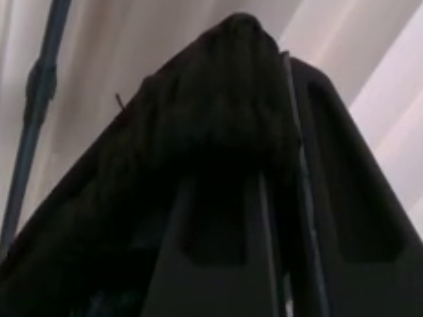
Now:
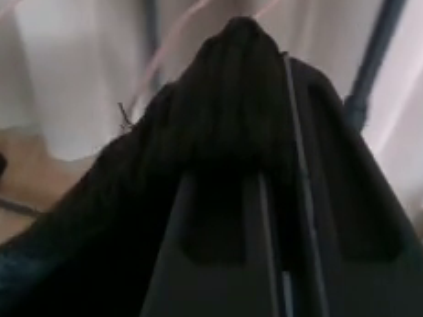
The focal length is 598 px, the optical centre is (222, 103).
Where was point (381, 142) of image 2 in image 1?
hidden
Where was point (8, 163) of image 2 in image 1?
out of view
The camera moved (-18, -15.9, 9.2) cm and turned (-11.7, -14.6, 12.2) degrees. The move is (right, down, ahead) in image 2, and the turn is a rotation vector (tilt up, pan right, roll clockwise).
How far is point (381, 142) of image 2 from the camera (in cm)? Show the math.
Same point in image 1: hidden, so can't triangulate
Estimated depth ≈ 118.0 cm
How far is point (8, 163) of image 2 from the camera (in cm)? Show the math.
Same point in image 1: out of view, so can't triangulate
Estimated depth ≈ 148.4 cm
